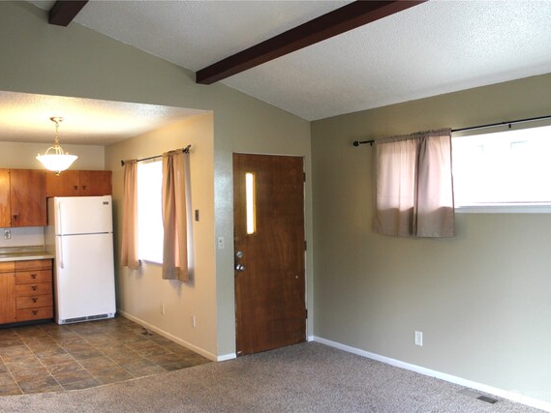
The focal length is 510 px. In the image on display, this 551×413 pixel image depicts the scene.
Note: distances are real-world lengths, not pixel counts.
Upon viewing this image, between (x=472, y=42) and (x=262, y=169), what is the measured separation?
7.81 feet

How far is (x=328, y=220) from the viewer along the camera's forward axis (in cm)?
526

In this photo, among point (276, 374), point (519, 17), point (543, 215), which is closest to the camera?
point (519, 17)

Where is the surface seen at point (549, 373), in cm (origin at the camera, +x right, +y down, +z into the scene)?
(191, 117, 356)

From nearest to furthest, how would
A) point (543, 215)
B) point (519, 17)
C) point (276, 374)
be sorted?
point (519, 17) < point (543, 215) < point (276, 374)

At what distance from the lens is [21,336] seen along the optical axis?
587 cm

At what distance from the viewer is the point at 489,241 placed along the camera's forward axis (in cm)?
387

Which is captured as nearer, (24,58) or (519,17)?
(519,17)

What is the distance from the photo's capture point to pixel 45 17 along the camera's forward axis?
379 centimetres

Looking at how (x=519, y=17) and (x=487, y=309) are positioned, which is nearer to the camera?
(x=519, y=17)

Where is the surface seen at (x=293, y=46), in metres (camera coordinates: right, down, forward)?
(0.13, -1.16, 3.67)

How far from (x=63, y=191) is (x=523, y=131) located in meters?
5.52

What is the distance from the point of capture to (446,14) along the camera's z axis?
3132 millimetres

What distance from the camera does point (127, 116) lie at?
4.85m

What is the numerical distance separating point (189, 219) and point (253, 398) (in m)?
1.97

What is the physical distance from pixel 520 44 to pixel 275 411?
9.78 feet

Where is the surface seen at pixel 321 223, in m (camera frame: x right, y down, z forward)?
(0.48, 0.18, 5.36)

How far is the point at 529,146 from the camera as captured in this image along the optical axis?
12.4ft

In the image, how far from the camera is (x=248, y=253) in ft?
16.5

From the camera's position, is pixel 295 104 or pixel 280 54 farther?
pixel 295 104

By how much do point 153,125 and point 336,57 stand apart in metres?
2.33

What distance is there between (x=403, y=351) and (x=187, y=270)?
2191 mm

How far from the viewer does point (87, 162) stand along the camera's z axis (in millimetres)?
7128
